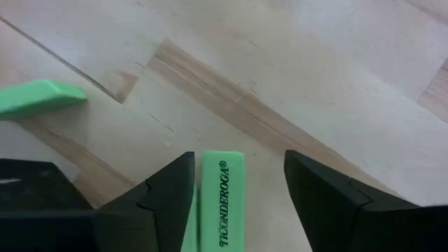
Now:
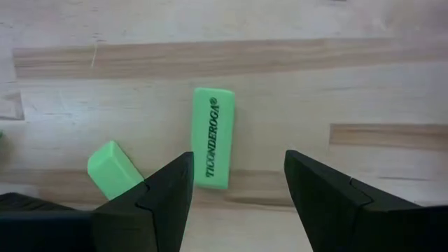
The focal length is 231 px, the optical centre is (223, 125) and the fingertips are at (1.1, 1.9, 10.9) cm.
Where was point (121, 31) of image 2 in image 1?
[280, 100]
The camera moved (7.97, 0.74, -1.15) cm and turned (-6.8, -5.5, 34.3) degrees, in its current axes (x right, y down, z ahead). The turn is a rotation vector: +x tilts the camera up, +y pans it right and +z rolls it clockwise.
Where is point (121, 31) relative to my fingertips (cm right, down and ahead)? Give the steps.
Match in image 1: (280, 100)
Lens distortion: small
With the camera's turn undone = (280, 100) rotated by (6.8, 5.5, -34.3) degrees = (271, 36)
Shift in x = 271 − 121 = 150 px
Pixels from centre = 271 − 223 = 48 px
Depth = (focal length × move right − pixels from centre × move ahead) ÷ shift = (231 × 7.97 − 48 × (-1.15)) ÷ 150 = (1841.07 − (-55.2)) ÷ 150 = 1896.27 ÷ 150 = 12.6 cm
Right of the camera = (x − centre x) × depth ÷ focal length = (121 − 223) × 12.6 ÷ 231 = -5.6 cm
Down from the camera = (y − centre y) × depth ÷ focal length = (31 − 125) × 12.6 ÷ 231 = -5.1 cm
From the fingertips = (right, down, depth) − fingertips = (-5.6, -5.1, 12.6) − (1.1, 1.9, 10.9) = (-6.7, -7.0, 1.7) cm
Between the fingers? no
